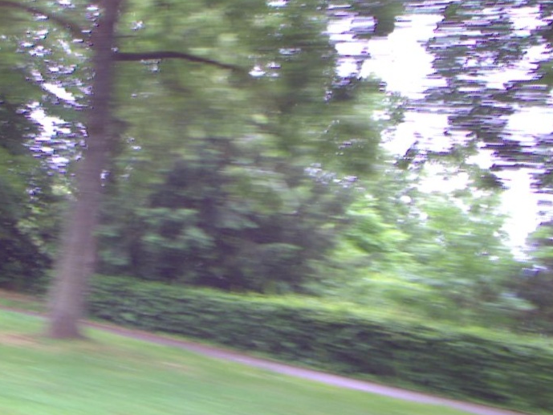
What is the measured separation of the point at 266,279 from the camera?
19.4m

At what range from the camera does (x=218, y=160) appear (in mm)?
18045

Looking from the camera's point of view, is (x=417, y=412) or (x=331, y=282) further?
(x=331, y=282)

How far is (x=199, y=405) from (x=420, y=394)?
882 cm

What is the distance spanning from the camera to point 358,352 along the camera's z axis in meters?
16.0

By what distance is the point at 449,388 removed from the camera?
49.8 feet

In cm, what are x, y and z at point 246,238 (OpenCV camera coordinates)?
(-72, 70, 1866)

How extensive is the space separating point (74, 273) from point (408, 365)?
7.93 metres

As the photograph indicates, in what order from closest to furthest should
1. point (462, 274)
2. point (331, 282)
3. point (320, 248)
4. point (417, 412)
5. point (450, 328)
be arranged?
point (417, 412)
point (450, 328)
point (462, 274)
point (331, 282)
point (320, 248)

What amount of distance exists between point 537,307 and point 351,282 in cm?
418

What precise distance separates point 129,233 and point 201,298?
302 cm

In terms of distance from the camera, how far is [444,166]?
10979 millimetres

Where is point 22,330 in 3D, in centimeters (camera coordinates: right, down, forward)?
(-413, 190, 1240)

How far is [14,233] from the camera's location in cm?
2795

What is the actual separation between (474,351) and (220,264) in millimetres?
9234

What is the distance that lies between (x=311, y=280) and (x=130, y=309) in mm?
4376

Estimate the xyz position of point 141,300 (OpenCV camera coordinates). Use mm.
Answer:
(-3175, 2098, 18242)

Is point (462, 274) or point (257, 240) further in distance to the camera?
point (257, 240)

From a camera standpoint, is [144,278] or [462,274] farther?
[144,278]

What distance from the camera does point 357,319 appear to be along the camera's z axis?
1610cm

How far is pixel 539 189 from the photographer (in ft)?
37.2

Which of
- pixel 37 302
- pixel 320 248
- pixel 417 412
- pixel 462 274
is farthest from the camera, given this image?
pixel 37 302

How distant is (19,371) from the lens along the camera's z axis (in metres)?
7.90
